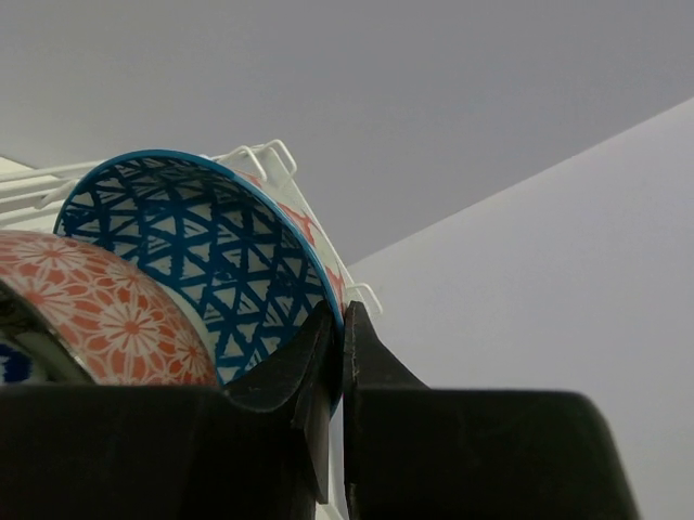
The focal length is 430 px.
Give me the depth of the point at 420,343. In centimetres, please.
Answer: ~58.8 centimetres
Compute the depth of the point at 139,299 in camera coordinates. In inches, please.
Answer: ~4.0 inches
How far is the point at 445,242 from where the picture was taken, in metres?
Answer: ~0.607 metres
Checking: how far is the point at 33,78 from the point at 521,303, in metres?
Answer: ~0.531 metres
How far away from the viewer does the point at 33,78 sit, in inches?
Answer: ~13.1 inches
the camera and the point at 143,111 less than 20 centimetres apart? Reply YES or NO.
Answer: NO
